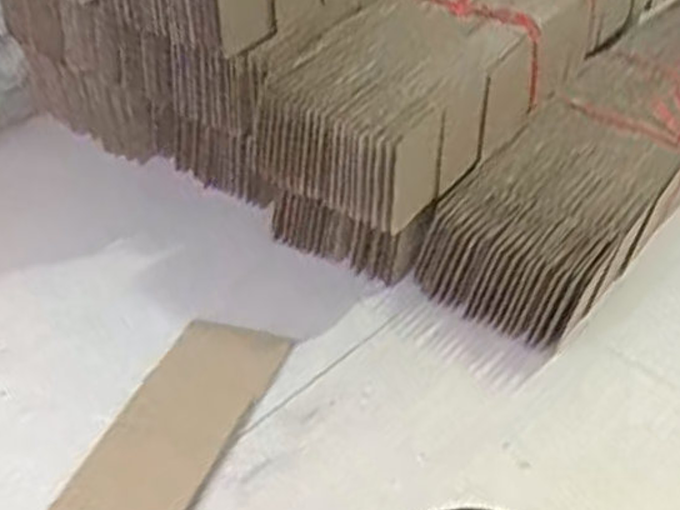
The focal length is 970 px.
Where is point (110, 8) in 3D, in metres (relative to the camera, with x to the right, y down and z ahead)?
(-0.295, -0.318, 1.255)

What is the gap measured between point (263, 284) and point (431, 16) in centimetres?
41.0

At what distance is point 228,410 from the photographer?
111.9 cm

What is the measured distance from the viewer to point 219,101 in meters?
1.27

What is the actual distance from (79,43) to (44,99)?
0.15 meters

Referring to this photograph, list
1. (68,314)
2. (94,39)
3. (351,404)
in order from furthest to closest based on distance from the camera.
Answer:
1. (94,39)
2. (68,314)
3. (351,404)

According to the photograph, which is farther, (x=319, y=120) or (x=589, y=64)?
(x=589, y=64)

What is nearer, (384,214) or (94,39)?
(384,214)

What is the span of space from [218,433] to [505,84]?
52.5 cm

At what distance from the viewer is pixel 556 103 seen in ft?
4.02

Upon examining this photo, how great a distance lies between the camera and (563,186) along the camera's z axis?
1.14 meters

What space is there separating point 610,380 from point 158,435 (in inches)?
19.81

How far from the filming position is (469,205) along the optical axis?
1.12m

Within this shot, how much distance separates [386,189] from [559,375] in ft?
0.94

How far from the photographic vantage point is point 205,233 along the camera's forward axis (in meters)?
1.28

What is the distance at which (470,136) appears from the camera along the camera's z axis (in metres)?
1.12

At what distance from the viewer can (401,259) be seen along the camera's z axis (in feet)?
3.79

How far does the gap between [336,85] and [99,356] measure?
0.45 metres

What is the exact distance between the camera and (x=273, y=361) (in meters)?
1.14

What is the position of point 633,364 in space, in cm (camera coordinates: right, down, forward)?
(32.5, 12.2, 106.1)

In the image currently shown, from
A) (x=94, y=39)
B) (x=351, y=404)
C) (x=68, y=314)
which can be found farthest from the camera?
(x=94, y=39)

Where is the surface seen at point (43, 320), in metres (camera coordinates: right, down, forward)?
(-0.357, 0.079, 1.191)

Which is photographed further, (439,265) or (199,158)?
(199,158)
